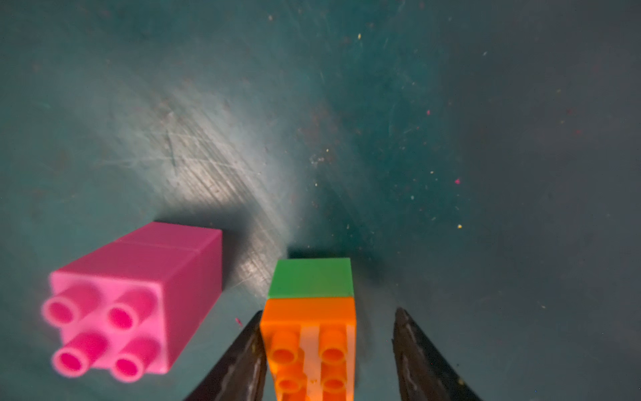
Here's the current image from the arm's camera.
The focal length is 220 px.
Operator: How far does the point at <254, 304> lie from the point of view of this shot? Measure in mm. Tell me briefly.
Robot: 113 millimetres from the camera.
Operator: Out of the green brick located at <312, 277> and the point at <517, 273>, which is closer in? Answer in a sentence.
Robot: It's the green brick located at <312, 277>.
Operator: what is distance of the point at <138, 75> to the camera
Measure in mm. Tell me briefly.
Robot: Looks like 90 millimetres.
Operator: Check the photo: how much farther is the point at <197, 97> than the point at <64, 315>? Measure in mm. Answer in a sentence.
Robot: I'd say 27 millimetres.
